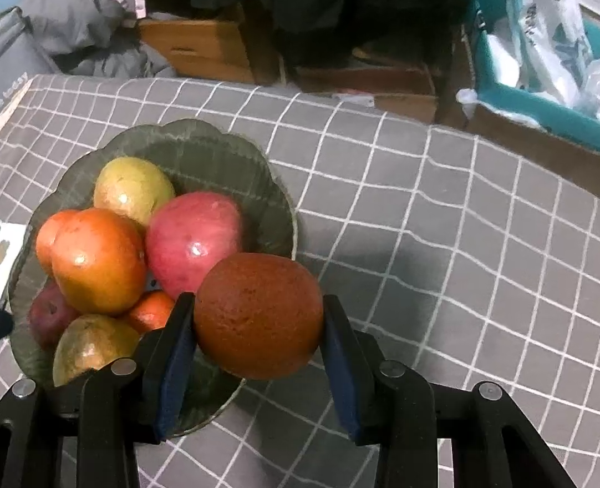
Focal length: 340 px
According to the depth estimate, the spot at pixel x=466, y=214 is 21.7cm from the camera.
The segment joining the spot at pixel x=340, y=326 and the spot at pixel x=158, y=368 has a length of 5.1cm.
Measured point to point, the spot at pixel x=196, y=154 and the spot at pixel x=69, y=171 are 11.9cm apart.
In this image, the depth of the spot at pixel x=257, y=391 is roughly 19.4cm.
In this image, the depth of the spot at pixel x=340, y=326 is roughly 9.6cm.
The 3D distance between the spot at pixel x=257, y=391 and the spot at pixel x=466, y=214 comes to 17.9cm.
